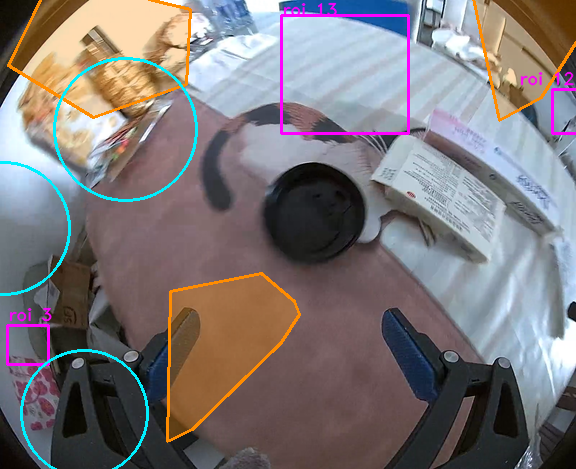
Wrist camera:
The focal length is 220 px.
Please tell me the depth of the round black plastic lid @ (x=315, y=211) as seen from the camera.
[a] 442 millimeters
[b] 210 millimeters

b

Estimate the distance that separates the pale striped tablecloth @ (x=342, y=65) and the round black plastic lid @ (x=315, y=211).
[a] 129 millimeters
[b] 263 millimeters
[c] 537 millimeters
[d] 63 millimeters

b

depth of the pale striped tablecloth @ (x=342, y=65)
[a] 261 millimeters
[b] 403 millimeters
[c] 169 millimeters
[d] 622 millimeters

a

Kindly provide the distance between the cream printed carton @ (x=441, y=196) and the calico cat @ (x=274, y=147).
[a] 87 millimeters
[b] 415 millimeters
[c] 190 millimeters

c

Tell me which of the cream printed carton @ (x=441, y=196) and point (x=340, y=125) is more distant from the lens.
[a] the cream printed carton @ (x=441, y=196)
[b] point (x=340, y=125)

b

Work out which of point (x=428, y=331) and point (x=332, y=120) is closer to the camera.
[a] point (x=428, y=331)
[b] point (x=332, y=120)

a

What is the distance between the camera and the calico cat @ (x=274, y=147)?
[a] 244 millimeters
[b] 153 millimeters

a

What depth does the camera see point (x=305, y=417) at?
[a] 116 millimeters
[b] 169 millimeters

b

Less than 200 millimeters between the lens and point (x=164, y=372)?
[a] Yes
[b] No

a

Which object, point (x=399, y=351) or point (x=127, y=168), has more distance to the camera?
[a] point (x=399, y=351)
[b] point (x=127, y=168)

b

